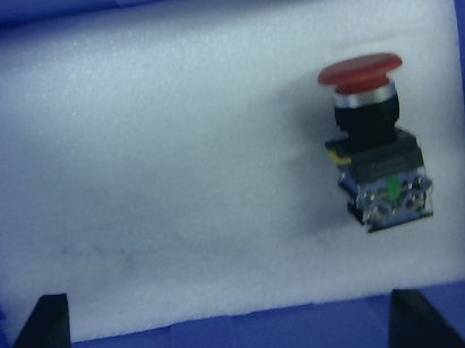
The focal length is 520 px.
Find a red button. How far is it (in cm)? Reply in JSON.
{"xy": [355, 75], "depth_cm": 23.6}
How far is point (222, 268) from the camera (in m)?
0.281
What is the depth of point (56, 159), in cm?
27.8
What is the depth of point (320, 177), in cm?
27.7
